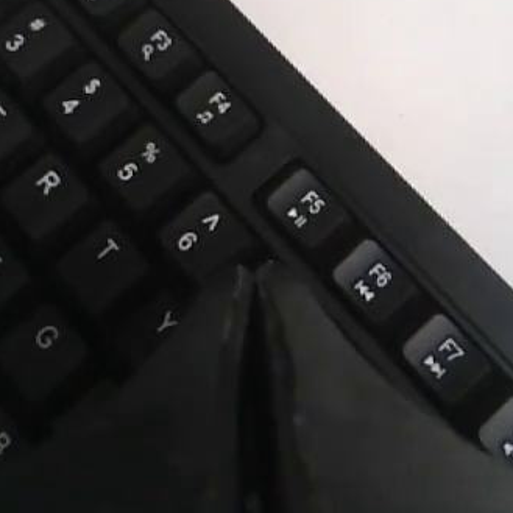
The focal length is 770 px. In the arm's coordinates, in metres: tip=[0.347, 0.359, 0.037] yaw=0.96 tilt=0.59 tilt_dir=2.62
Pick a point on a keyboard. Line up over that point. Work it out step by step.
Keyboard: at (19, 128)
Where the gripper would land: (255, 353)
Gap right in the picture ≈ -0.051 m
Gap up in the picture ≈ 0.045 m
Picture right, in the arm's axes = (cos(yaw), sin(yaw)) = (cos(0.96), sin(0.96)) = (0.574, 0.819)
Picture up, in the arm's axes = (-sin(yaw), cos(yaw)) = (-0.819, 0.574)
Move = gap right · picture right + gap up · picture up = -0.051 · (0.574, 0.819) + 0.045 · (-0.819, 0.574) = (-0.066, -0.016) m
Goal = tip + move = (0.347, 0.359) + (-0.066, -0.016) = (0.281, 0.343) m
Distance to move = √((-0.066)² + (-0.016)²) = 0.068 m
Lined up before the move (within 0.02 m)? 0.068 ≥ 0.02, so no
